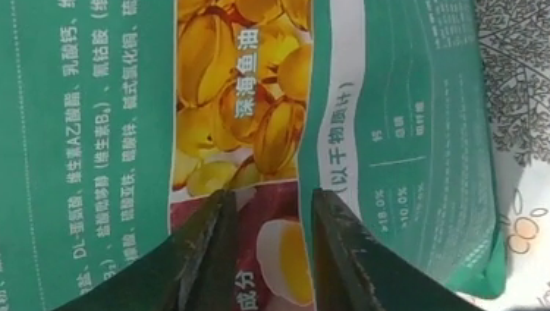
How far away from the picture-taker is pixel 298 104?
0.136m

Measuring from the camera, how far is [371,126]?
15.6 cm

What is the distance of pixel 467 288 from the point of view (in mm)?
272

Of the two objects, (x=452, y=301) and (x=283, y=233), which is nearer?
(x=452, y=301)

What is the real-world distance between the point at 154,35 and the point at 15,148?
0.102ft

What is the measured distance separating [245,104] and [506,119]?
0.162 metres

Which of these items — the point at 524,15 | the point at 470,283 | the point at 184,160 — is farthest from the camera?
the point at 470,283

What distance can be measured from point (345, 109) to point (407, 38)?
0.101 ft

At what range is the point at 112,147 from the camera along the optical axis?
0.119 meters

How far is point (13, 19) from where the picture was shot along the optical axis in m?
0.099

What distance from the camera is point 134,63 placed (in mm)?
114

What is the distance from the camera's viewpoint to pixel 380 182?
163 millimetres

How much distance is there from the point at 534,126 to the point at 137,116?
0.608 ft

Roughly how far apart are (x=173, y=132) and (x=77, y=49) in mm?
26

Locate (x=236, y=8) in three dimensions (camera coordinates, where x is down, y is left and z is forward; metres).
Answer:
(-0.029, 0.007, 0.122)

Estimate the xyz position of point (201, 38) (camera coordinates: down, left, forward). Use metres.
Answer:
(-0.022, 0.014, 0.120)

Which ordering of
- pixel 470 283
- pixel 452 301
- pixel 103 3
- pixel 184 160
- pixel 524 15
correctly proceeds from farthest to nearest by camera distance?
pixel 470 283, pixel 524 15, pixel 184 160, pixel 103 3, pixel 452 301

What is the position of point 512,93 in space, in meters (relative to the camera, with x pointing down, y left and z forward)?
(-0.025, -0.096, 0.254)

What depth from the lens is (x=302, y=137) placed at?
140 millimetres

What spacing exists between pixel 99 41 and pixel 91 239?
0.040 meters

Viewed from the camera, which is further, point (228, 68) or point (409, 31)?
point (409, 31)

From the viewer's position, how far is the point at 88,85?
0.365ft

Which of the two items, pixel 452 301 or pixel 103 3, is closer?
pixel 452 301
